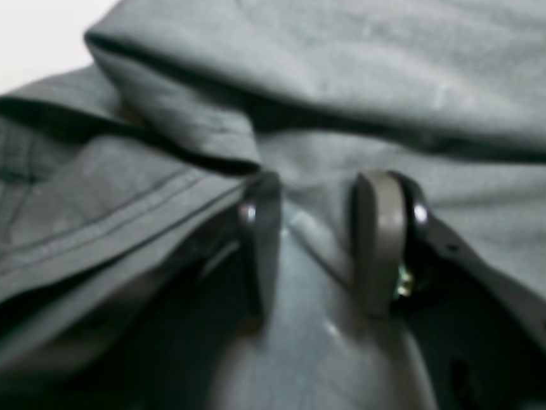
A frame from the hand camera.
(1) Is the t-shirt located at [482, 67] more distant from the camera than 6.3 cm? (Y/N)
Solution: Y
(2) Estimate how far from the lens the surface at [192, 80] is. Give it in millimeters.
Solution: 116 mm
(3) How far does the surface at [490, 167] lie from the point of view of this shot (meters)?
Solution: 0.111 m
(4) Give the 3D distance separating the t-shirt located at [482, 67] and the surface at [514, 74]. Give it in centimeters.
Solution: 1.2 cm
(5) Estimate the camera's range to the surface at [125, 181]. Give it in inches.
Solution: 4.9 in
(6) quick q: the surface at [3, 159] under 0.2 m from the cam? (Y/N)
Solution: Y
